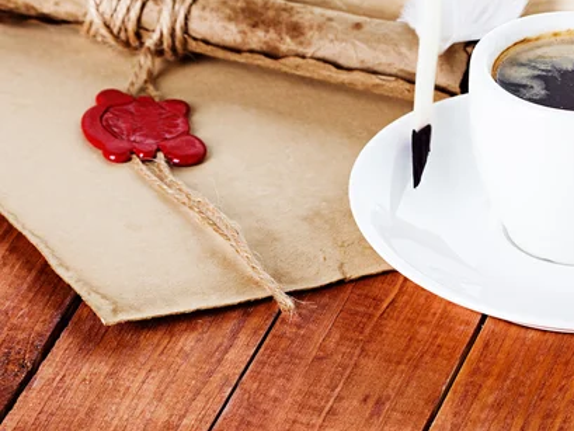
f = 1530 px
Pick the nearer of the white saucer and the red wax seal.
The white saucer

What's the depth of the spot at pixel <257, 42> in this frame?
About 0.576 meters

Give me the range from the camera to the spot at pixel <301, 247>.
About 0.506 meters

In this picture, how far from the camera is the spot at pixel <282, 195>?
About 0.530 meters

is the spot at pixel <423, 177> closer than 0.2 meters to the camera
Nope

